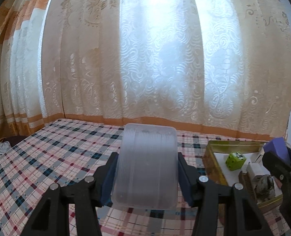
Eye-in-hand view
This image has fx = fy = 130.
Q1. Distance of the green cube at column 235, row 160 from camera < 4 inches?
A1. no

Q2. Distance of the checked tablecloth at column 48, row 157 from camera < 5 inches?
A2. no

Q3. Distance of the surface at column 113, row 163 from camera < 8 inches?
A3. yes

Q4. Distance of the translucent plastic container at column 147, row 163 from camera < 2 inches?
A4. no

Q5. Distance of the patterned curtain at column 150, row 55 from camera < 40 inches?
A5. yes

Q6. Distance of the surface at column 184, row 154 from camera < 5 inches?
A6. no

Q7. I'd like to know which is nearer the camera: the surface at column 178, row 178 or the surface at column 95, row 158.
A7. surface at column 178, row 178

